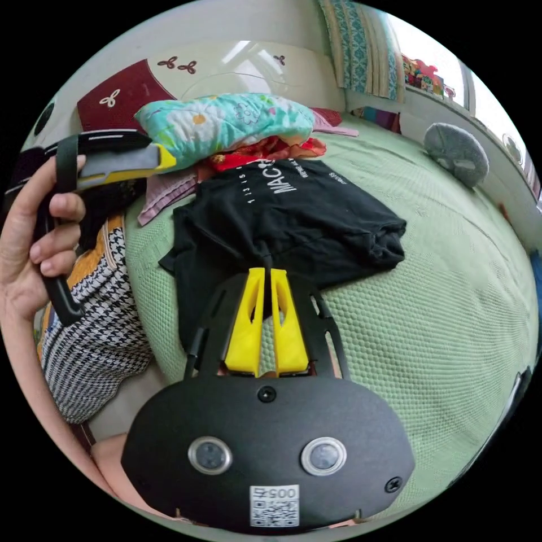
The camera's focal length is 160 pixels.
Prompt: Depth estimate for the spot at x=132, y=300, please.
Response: Approx. 36.6 cm.

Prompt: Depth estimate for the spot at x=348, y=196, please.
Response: Approx. 27.4 cm.

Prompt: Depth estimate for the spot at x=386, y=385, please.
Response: Approx. 13.1 cm.

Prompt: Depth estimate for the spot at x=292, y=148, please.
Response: Approx. 41.0 cm.

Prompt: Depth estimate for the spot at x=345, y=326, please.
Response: Approx. 17.6 cm.

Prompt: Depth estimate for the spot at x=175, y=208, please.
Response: Approx. 35.2 cm.

